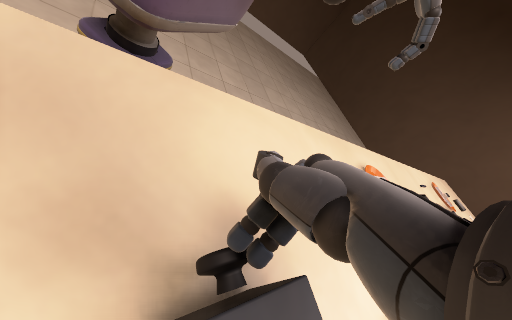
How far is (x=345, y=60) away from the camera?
5.627 metres

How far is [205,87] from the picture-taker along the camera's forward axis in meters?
0.365

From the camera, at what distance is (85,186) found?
0.169m

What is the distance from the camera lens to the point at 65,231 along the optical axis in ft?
0.479

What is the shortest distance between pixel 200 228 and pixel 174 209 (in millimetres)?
34

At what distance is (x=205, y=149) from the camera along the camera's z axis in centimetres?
27.9

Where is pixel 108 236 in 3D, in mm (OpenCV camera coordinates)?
(-120, 62, 160)

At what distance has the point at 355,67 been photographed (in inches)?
211.99

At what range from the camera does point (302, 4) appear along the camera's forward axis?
17.794 feet

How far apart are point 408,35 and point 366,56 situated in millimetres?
901

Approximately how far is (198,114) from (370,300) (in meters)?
0.409

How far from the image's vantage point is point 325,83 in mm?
6028

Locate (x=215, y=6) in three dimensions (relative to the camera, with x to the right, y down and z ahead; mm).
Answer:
(-90, -342, 439)

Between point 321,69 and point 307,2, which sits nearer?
point 307,2

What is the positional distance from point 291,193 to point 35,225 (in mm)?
182

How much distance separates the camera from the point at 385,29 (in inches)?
193.84

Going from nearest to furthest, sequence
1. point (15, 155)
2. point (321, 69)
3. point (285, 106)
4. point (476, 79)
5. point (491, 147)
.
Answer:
point (15, 155) → point (285, 106) → point (491, 147) → point (476, 79) → point (321, 69)

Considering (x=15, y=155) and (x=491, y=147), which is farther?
(x=491, y=147)

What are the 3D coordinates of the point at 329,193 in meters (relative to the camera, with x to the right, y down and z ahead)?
(0.027, 0.012, 0.071)

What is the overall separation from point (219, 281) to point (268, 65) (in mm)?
4049

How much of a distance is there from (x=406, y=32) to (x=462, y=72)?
157.2 centimetres

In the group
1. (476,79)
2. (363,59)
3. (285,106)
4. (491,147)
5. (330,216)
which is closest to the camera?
(330,216)

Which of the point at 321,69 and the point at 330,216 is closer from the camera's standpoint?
the point at 330,216
